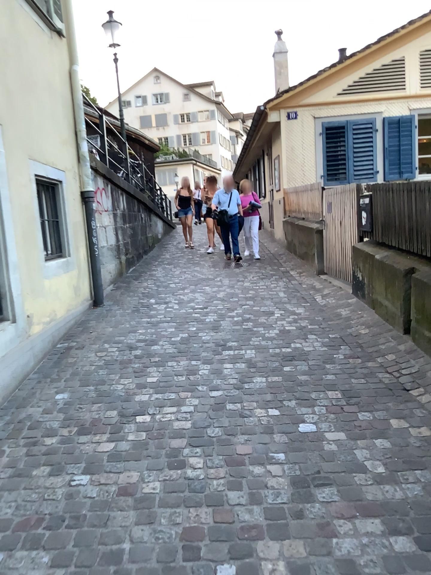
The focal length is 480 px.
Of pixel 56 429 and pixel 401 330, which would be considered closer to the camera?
pixel 56 429

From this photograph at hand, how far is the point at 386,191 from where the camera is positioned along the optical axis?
4305 mm

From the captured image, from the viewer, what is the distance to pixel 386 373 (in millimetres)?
3359

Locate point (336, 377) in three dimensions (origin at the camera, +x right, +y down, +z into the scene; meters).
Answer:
(0.86, 0.67, 3.34)

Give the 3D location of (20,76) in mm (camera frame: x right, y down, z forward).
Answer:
(-1535, -1616, 3766)

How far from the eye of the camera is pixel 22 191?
12.2ft

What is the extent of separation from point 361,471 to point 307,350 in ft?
5.65

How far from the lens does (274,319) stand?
4.88 m

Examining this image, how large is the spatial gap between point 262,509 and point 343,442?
0.70m

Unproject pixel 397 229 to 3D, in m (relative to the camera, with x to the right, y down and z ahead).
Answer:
(1.64, -0.47, 4.29)

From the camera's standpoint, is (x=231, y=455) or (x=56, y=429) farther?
(x=56, y=429)

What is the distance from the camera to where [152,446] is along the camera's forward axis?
2518mm

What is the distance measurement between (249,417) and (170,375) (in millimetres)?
881

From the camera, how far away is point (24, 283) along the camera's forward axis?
12.0 ft

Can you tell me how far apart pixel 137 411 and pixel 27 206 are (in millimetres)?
1933

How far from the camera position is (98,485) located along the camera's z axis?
220 centimetres

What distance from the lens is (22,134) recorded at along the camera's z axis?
3.79 meters

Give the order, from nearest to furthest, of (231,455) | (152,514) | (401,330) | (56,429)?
(152,514), (231,455), (56,429), (401,330)

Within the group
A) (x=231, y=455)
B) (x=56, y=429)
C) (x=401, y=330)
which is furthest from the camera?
(x=401, y=330)

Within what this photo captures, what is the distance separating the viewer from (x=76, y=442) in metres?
2.60

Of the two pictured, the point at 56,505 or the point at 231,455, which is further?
the point at 231,455

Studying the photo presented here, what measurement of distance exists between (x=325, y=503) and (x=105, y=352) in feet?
8.12

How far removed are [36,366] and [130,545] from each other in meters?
2.29
